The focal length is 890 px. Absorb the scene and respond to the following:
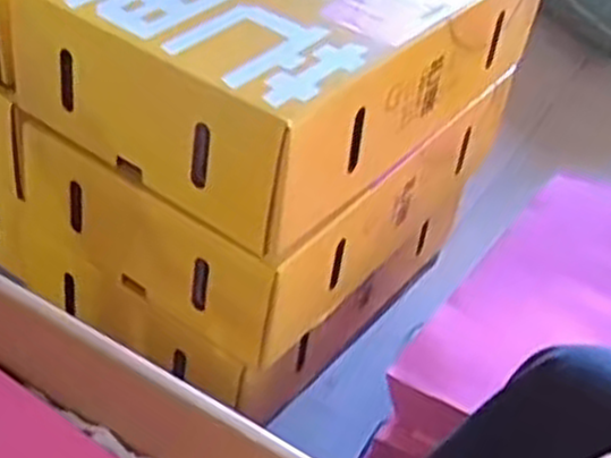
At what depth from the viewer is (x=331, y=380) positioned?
1.14m

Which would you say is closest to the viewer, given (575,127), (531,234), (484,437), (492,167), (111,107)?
(484,437)

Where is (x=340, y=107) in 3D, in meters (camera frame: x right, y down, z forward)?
(0.024, -0.088, 0.650)

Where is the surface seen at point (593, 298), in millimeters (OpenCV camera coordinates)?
(257, 63, 844)

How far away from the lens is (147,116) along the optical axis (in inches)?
26.22

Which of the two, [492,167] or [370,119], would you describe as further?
[492,167]

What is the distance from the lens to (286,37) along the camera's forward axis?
685mm

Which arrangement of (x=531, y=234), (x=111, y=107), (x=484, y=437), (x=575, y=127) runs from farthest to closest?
(x=575, y=127)
(x=531, y=234)
(x=111, y=107)
(x=484, y=437)

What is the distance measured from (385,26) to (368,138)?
3.47 inches

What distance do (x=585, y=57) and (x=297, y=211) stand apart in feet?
4.03

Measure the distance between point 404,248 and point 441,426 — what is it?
0.25 m

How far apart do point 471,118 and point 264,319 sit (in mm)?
307

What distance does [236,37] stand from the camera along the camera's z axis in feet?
2.19

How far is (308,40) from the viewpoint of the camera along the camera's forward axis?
68.7 centimetres

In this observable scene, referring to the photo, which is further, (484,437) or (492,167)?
(492,167)

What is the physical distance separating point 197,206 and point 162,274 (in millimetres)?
96

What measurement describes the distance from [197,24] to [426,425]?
0.37 meters

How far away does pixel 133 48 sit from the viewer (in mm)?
649

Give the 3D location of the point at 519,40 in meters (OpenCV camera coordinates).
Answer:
(0.210, -0.188, 0.923)

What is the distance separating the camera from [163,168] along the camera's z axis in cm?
68.2

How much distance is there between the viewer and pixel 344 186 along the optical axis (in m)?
0.69

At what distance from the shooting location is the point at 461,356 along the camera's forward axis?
2.515ft

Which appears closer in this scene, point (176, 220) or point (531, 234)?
point (176, 220)
